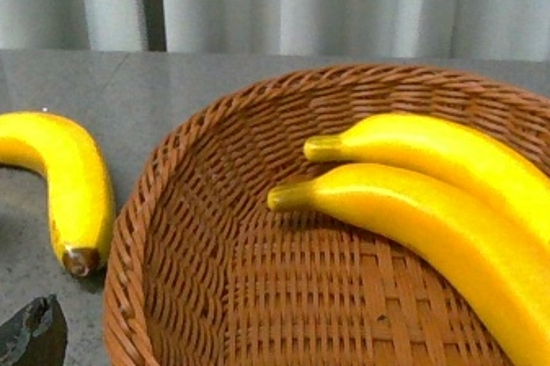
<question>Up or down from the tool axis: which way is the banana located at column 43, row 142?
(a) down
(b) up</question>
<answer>a</answer>
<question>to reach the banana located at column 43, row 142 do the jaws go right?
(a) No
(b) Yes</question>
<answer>a</answer>
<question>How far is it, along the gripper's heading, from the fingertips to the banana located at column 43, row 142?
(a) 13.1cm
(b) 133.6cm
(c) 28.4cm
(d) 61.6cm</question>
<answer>c</answer>
